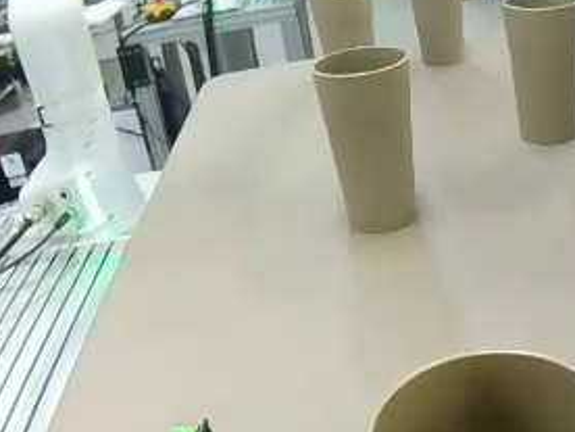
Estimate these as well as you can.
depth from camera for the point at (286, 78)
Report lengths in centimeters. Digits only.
121.3
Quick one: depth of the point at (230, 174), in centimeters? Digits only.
89.6
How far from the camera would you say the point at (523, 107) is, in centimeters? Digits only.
80.4
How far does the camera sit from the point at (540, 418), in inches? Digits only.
10.8
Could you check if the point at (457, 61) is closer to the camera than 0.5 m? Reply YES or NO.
NO
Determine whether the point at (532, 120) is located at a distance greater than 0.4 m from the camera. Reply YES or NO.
YES
